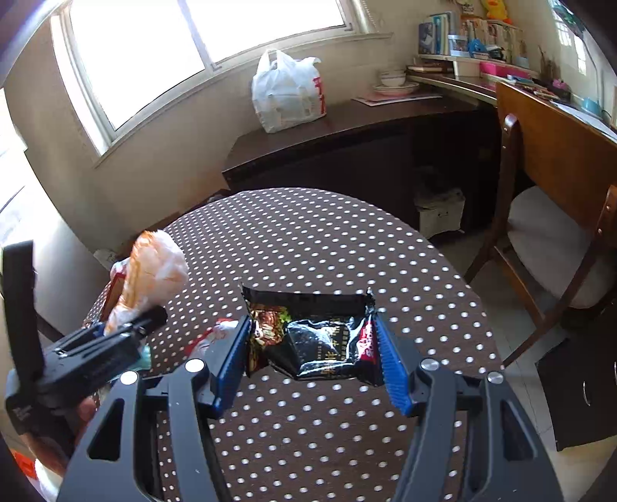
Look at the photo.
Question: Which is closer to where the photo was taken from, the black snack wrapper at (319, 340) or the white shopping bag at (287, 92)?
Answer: It looks like the black snack wrapper is nearer.

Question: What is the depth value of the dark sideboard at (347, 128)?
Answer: About 23.6 inches from the camera.

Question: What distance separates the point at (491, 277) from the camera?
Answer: Maybe 30.9 inches.

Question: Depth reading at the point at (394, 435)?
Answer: 4.0 inches or so.

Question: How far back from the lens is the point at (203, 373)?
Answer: Somewhere near 2.6 inches.

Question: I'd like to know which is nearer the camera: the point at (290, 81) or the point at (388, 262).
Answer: The point at (388, 262) sits closer.

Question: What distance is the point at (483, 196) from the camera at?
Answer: It's 31.4 inches away.

